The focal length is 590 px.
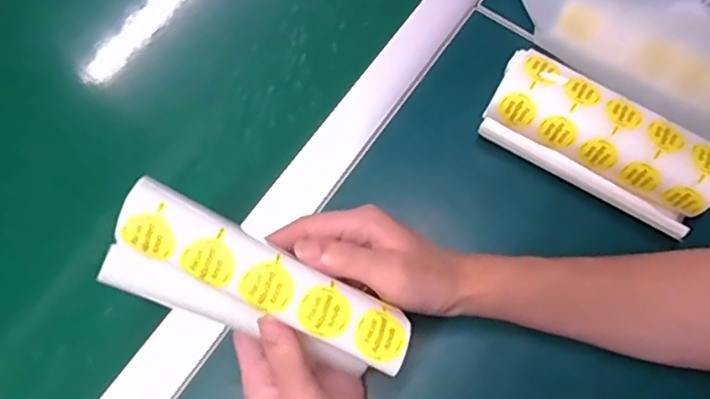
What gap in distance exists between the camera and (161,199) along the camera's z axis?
11.94 inches

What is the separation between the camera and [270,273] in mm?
303

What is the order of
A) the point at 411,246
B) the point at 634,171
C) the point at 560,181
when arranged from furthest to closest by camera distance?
the point at 560,181 > the point at 634,171 > the point at 411,246

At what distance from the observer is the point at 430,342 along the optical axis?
0.411 metres

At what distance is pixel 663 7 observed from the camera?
453 millimetres

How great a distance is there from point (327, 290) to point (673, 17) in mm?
358

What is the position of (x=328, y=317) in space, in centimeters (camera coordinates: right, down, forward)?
(-1.3, 6.0, 30.7)

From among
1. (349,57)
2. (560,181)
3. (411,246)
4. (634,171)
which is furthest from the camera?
(349,57)

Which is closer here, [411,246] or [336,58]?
[411,246]

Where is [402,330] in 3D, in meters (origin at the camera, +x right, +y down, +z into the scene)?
(0.025, 0.069, 0.317)

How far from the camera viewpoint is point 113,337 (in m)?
0.428

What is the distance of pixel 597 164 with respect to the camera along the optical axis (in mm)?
408

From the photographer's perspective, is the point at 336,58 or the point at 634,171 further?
the point at 336,58

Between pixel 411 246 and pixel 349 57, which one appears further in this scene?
pixel 349 57

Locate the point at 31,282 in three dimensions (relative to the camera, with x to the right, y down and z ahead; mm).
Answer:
(-438, 111, 823)

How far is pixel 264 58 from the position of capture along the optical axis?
494 mm

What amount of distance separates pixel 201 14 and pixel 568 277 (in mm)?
366

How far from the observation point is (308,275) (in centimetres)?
31.2

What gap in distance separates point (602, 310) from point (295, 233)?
0.199 m

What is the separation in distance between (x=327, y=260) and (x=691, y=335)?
0.757ft

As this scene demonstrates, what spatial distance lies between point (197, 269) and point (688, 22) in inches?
16.15

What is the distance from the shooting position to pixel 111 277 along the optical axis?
12.24 inches

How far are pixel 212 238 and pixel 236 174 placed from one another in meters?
0.162
